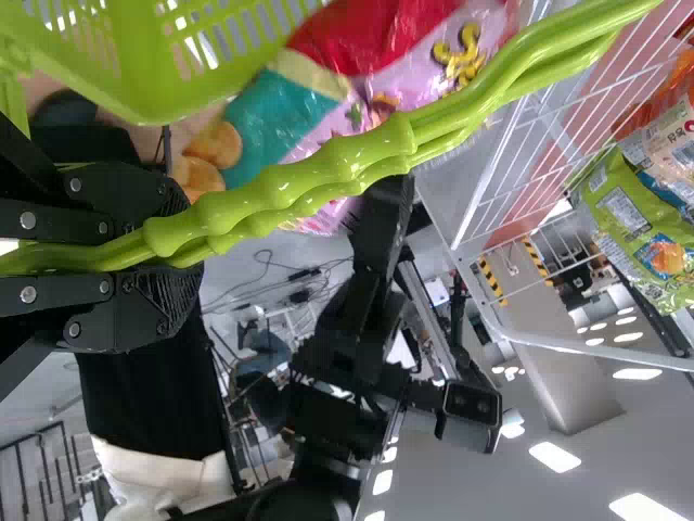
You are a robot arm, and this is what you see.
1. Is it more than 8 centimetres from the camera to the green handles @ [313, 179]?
yes
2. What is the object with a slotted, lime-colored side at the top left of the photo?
A plastic basket
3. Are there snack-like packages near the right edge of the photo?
Yes, there are colorful packages near the right edge.
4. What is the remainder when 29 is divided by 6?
Five
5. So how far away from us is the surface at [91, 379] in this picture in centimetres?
Looks like 108.4 centimetres.
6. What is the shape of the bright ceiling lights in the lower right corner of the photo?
Roughly rectangular
